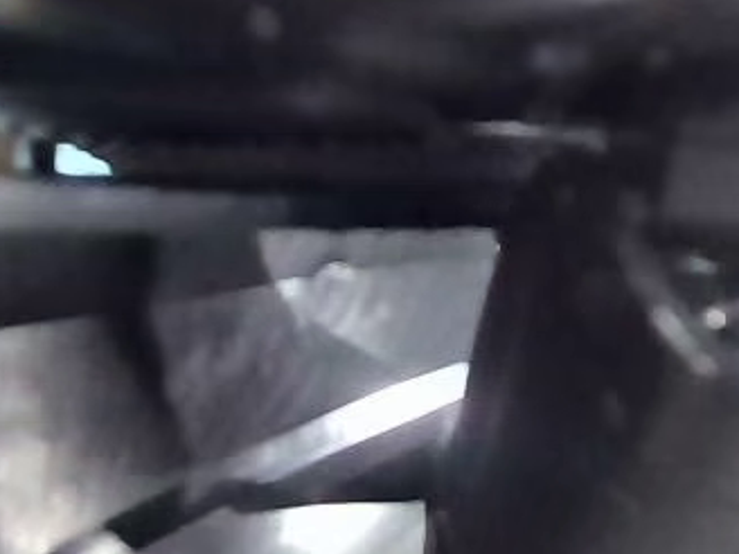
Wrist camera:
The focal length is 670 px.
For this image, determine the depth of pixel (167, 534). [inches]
3.7
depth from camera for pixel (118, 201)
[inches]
2.4
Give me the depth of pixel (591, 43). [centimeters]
5.3
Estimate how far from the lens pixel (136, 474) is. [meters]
0.085
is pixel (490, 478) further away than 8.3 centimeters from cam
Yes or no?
no
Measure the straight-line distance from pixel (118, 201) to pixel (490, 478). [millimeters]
43
